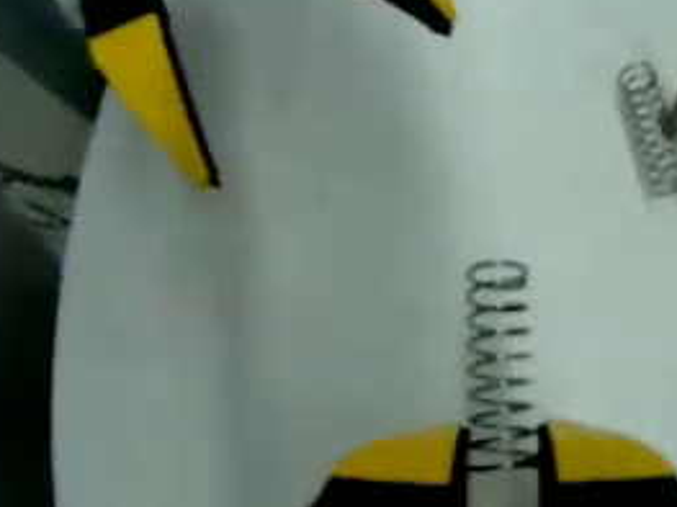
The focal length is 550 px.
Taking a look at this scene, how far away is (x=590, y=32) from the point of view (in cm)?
19.8

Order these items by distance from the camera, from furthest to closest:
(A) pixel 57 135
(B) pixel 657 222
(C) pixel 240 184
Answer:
(A) pixel 57 135, (C) pixel 240 184, (B) pixel 657 222

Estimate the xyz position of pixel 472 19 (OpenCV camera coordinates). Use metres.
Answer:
(0.055, -0.101, 0.213)

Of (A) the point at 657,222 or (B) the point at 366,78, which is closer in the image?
(A) the point at 657,222

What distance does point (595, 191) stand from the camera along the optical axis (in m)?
0.172

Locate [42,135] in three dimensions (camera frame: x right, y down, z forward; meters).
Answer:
(-0.811, -0.264, 1.271)

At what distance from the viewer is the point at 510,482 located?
14.5 centimetres

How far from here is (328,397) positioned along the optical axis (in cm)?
16.8

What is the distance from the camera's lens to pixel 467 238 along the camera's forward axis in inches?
6.96

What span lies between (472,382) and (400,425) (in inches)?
1.02

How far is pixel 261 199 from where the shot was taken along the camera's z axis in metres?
0.200

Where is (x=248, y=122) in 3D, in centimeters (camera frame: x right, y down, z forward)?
(-3.8, -5.1, 21.6)

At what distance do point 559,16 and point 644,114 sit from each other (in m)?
0.063

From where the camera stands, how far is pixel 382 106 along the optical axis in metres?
0.204

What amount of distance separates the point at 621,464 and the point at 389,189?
0.425 feet

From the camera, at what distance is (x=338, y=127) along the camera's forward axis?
20.5 cm

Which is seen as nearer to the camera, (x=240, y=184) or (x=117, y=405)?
(x=117, y=405)

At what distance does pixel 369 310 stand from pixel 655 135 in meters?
0.123

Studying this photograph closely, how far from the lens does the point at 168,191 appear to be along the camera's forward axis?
21.2 centimetres

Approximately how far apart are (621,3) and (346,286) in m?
0.175

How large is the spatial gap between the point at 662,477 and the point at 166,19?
5.98 inches

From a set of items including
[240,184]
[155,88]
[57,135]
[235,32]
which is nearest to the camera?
[155,88]

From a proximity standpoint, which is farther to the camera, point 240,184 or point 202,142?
point 240,184
